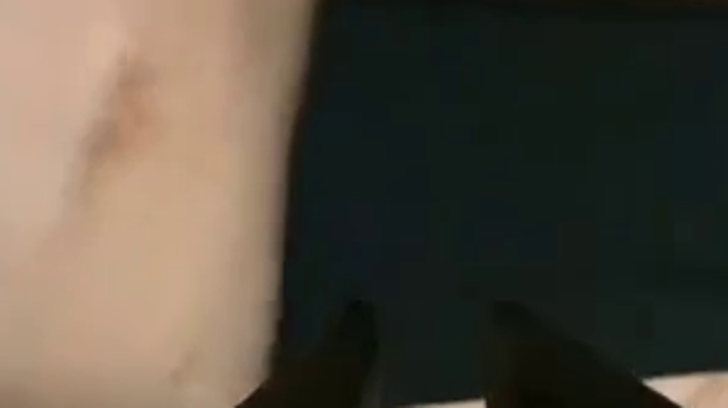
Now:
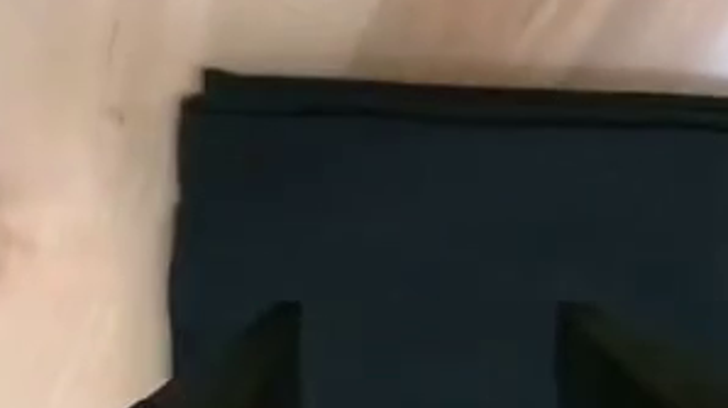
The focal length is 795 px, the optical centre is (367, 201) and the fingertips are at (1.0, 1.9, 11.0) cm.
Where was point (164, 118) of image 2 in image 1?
[291, 8]
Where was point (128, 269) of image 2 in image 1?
[253, 141]
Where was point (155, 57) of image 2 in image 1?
out of view
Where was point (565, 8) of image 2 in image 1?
out of view
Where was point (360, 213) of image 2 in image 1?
[444, 94]
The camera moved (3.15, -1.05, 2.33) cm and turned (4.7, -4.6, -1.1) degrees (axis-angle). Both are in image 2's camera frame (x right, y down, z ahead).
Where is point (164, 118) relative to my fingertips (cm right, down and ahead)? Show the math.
Match in image 1: (291, 8)
Lens distortion: small
Without the rotation = (291, 8) rotated by (-4.7, 4.6, 1.1) degrees = (359, 76)
Shift in x = 359 - 164 = 195 px
Pixels from centre = 359 - 367 = -8 px
Depth = (focal length × move right - pixels from centre × move ahead) / shift = (795 × 3.15 - (-8) × 2.33) / 195 = (2504.25 - (-18.64)) / 195 = 2522.89 / 195 = 12.9 cm
Right of the camera = (x - centre x) × depth / focal length = (164 - 367) × 12.9 / 795 = -3.3 cm
Down from the camera = (y - centre y) × depth / focal length = (118 - 201) × 12.9 / 795 = -1.3 cm
From the fingertips = (right, down, depth) - fingertips = (-3.3, -1.3, 12.9) - (1.0, 1.9, 11.0) = (-4.3, -3.2, 1.9) cm
Would closing now pinch that exact spot? no
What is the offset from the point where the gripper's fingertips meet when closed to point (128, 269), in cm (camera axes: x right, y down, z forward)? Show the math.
Match in image 1: (253, 141)
Lens distortion: small
Without the rotation = (253, 141) rotated by (-4.7, 4.6, 1.1) degrees = (318, 205)
Shift in x = 318 - 128 = 190 px
Pixels from centre = 318 - 367 = -49 px
Depth = (focal length × move right - pixels from centre × move ahead) / shift = (795 × 3.15 - (-49) × 2.33) / 190 = (2504.25 - (-114.17)) / 190 = 2618.42 / 190 = 13.8 cm
Right of the camera = (x - centre x) × depth / focal length = (128 - 367) × 13.8 / 795 = -4.1 cm
Down from the camera = (y - centre y) × depth / focal length = (269 - 201) × 13.8 / 795 = 1.2 cm
From the fingertips = (right, down, depth) - fingertips = (-4.1, 1.2, 13.8) - (1.0, 1.9, 11.0) = (-5.1, -0.7, 2.8) cm
Would closing now pinch that exact spot? no
